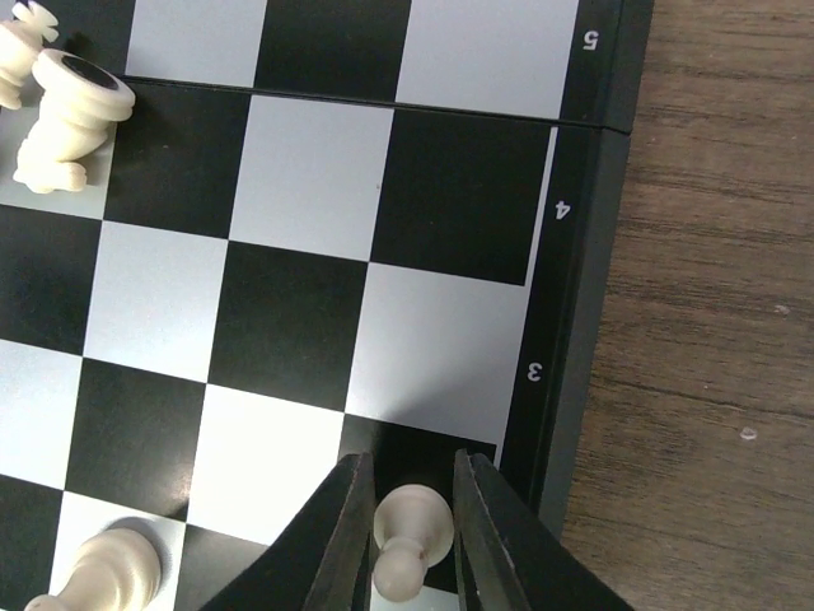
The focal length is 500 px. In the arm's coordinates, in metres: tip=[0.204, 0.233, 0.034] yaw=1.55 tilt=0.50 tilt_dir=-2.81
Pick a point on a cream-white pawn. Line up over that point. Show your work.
Cream-white pawn: pixel (408, 535)
Going straight down, the gripper lands at: (413, 482)
Gap right in the image ≈ 0.000 m
Gap up in the image ≈ -0.007 m
Image right, in the arm's axes = (cos(yaw), sin(yaw)) = (cos(1.55), sin(1.55)) = (0.021, 1.000)
Image up, in the arm's axes = (-sin(yaw), cos(yaw)) = (-1.000, 0.021)
Move = gap right · image right + gap up · image up = 0.000 · (0.021, 1.000) + (-0.007) · (-1.000, 0.021) = (0.007, 0.000) m
New position = tip + move = (0.204, 0.233) + (0.007, 0.000) = (0.211, 0.233) m
Distance to move = √(0.007² + 0.000²) = 0.007 m
Lined up already (within 0.02 m)? 0.007 < 0.02, so yes
